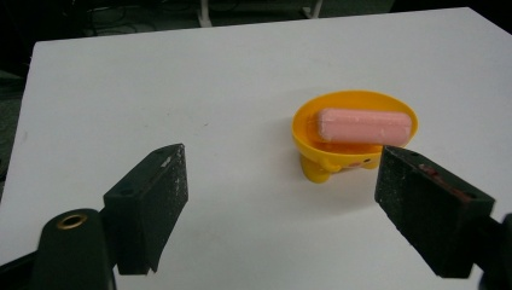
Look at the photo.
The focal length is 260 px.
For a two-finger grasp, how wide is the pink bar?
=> Close to 0.03m.
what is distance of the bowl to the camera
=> Its depth is about 0.21m.
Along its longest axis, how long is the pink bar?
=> I make the pink bar about 0.08m.
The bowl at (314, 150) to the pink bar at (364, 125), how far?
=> I get 0.04m.
